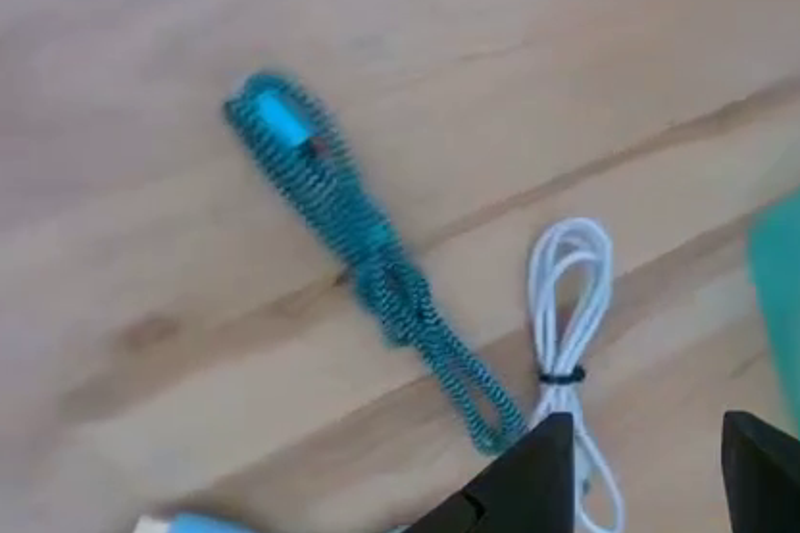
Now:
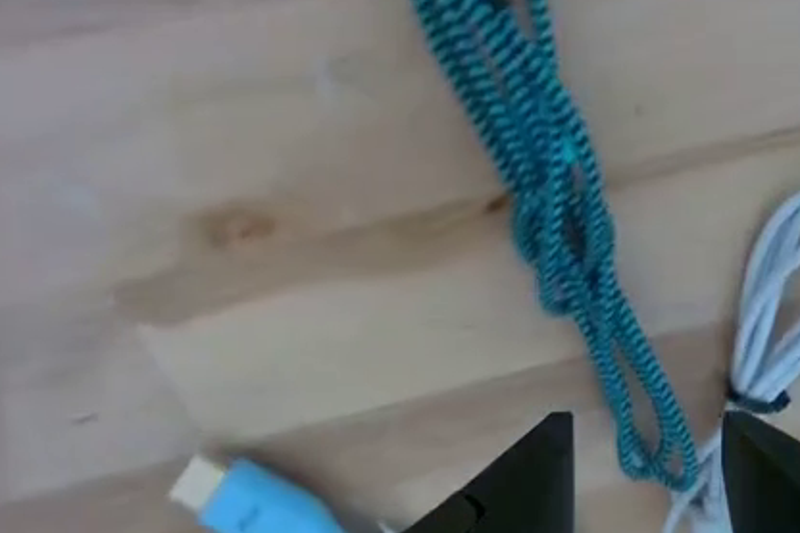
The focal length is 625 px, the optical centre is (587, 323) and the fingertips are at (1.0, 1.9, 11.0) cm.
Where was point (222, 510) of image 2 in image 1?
out of view
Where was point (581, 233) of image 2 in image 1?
[403, 286]
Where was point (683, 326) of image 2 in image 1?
[497, 336]
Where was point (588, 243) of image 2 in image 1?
[409, 291]
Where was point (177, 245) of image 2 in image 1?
[105, 356]
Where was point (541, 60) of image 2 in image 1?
[348, 181]
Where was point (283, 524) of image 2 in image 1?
out of view
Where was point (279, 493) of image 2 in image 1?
[218, 532]
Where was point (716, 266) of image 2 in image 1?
[507, 289]
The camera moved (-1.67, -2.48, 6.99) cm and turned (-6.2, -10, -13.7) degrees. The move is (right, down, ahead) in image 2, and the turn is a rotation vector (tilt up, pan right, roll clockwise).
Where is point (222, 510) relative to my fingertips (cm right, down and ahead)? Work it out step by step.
In image 1: out of view, so can't triangulate
Depth by eye ≈ 15.5 cm
Right of the camera ≈ -9.2 cm
Down from the camera ≈ 4.7 cm
From the fingertips = (right, down, depth) - fingertips = (-9.2, 4.7, 15.5) - (1.0, 1.9, 11.0) = (-10.2, 2.8, 4.5) cm
Is that point where the fingertips would close? no
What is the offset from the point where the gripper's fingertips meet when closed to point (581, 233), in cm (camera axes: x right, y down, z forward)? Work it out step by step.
In image 1: (403, 286)
Lens distortion: small
Without the rotation = (403, 286) rotated by (6.2, 10, 13.7) degrees = (536, 191)
Parallax in x = 536 - 581 = -45 px
Pixels from centre = 536 - 587 = -51 px
Depth = (focal length × move right - pixels from centre × move ahead) / parallax = (625 × (-1.67) - (-51) × 6.99) / (-45) = (-1043.75 - (-356.49)) / (-45) = -687.26 / (-45) = 15.3 cm
Right of the camera = (x - centre x) × depth / focal length = (581 - 587) × 15.3 / 625 = -0.1 cm
Down from the camera = (y - centre y) × depth / focal length = (233 - 323) × 15.3 / 625 = -2.2 cm
From the fingertips = (right, down, depth) - fingertips = (-0.1, -2.2, 15.3) - (1.0, 1.9, 11.0) = (-1.1, -4.1, 4.3) cm
Is that point where the fingertips would close? no
